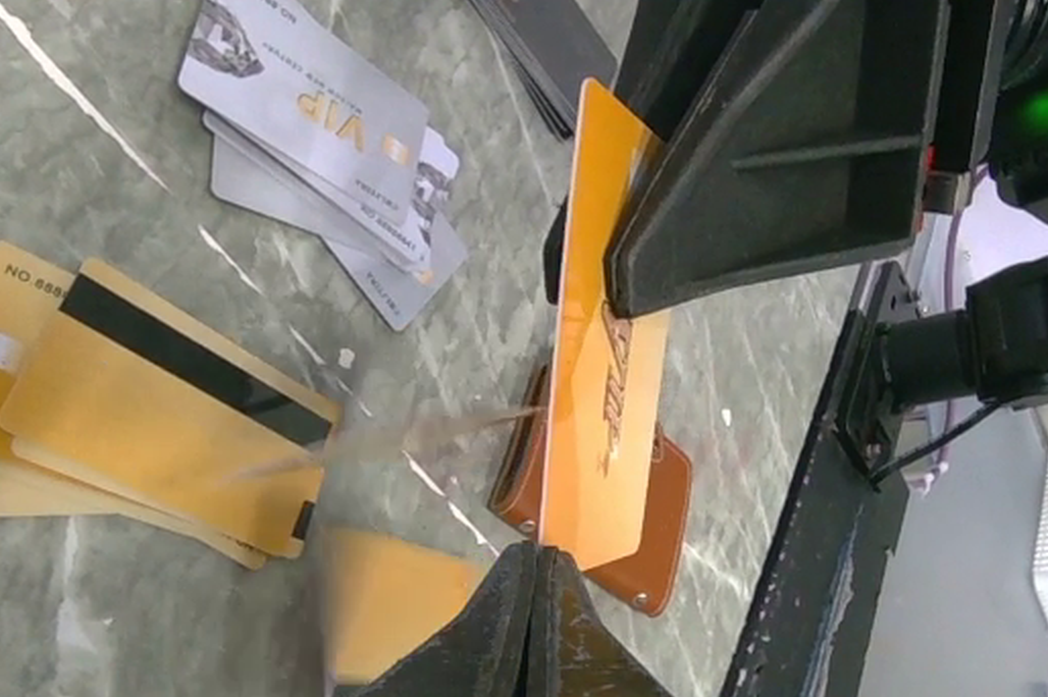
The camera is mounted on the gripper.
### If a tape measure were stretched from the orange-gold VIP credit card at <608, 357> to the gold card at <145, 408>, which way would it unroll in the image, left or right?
left

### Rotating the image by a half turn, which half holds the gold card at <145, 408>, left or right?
right

